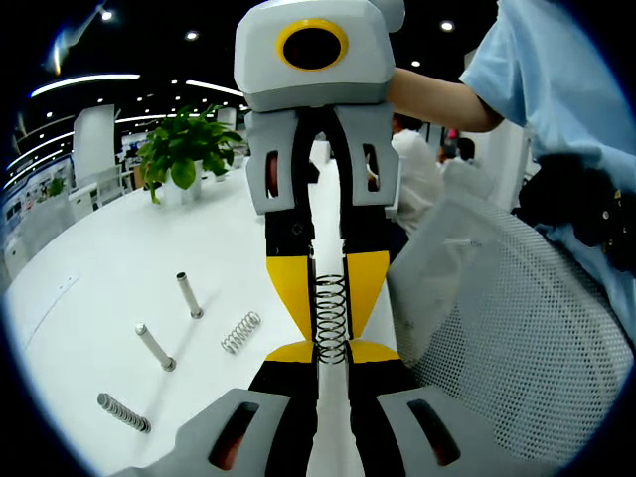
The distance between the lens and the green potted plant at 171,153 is 0.414 m.
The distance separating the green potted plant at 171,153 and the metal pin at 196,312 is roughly 0.464 m.
